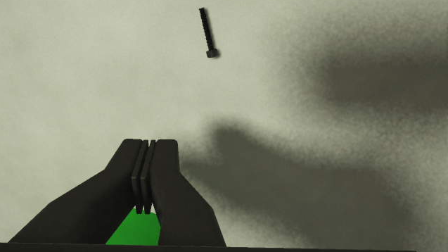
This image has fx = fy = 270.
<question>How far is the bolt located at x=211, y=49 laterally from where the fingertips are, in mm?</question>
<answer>23mm right</answer>
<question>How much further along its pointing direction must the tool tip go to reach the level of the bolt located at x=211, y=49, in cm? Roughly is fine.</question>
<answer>Approximately 6cm</answer>
